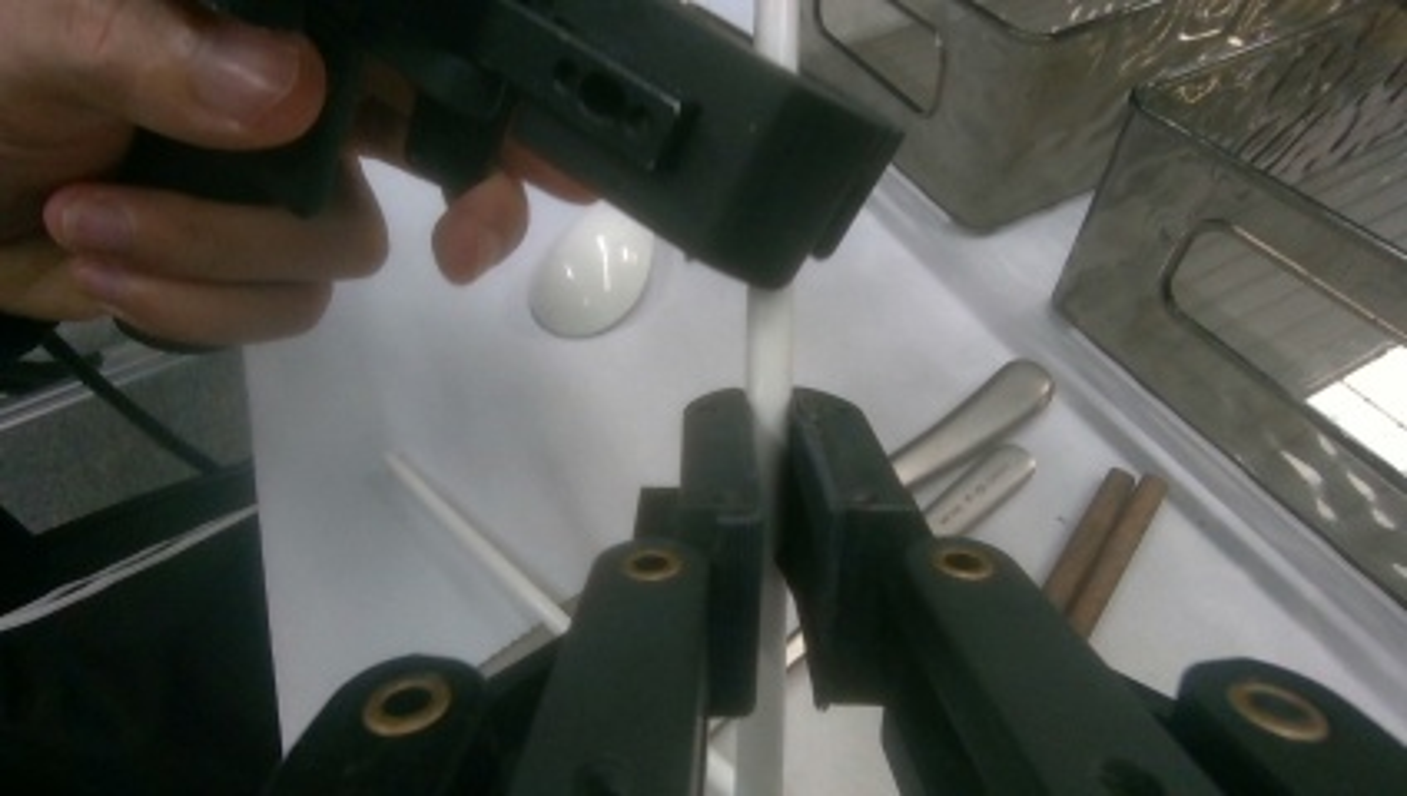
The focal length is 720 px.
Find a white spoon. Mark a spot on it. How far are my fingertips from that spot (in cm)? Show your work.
Where the fingertips would meet: at (759, 441), depth ≈ 11.2 cm
White spoon: at (592, 270), depth ≈ 26.2 cm
Ahead = object depth - fingertip depth = 26.2 - 11.2 = 15.0 cm
Right of the fingertips ≈ -4.9 cm
Down from the fingertips ≈ -5.3 cm
Total distance = √(ahead² + right² + down²) = √(15.0² + (-4.9)² + (-5.3)²) = 16.6 cm
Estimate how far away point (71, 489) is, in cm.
94.7
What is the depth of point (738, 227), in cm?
8.3
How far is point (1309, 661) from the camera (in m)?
0.172
